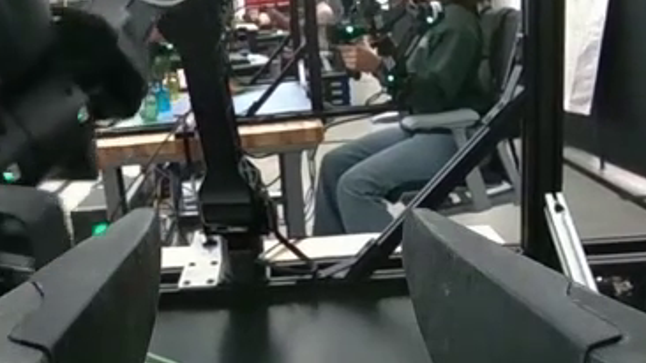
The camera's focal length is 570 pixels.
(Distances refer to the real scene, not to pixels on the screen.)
<question>How far is the point at (592, 18) from the point at (638, 22)? Don't use digits.</question>
<answer>Twenty-six centimetres.</answer>
<question>Compute the depth difference, the point at (638, 22) minus the point at (48, 18). Don't use digits.</question>
<answer>Two hundred ninety centimetres.</answer>
<question>Please report the distance between the lens and the point at (187, 66). Don't use digits.</question>
<answer>Fifty-six centimetres.</answer>
<question>the point at (592, 18) further from lens than the point at (126, 226)</question>
<answer>Yes.</answer>
<question>Range to the point at (625, 141)? Don't use digits.</question>
<answer>Three hundred forty centimetres.</answer>
<question>Find the distance between the point at (630, 85) and the camera. Don't use digits.</question>
<answer>Three hundred twenty-eight centimetres.</answer>
